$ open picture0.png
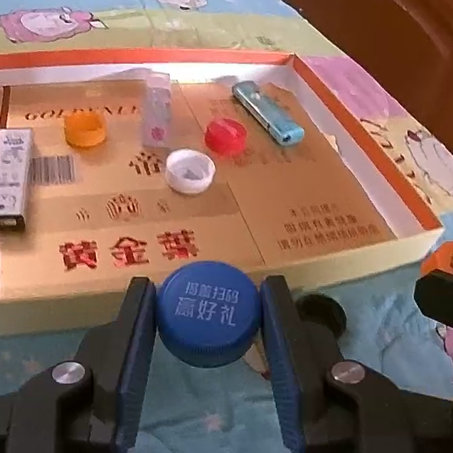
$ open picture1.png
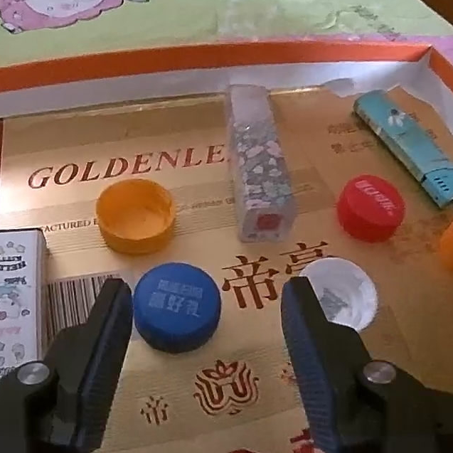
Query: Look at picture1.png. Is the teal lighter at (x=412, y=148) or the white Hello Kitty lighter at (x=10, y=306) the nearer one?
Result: white Hello Kitty lighter
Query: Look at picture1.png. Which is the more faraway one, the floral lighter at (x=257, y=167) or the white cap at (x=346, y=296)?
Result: floral lighter
